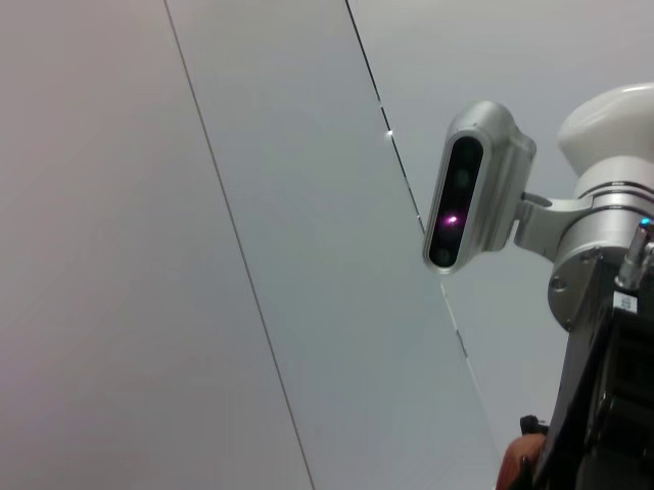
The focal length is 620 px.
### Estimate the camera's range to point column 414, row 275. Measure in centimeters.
Approximately 80.2 cm

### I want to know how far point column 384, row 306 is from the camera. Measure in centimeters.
Approximately 74.7 cm

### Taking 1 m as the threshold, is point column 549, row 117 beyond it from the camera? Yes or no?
No

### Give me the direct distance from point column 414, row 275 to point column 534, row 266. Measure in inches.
Approximately 6.0 in

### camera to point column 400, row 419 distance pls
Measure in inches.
Approximately 28.1 in

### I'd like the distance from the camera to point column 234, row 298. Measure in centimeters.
Approximately 58.8 cm

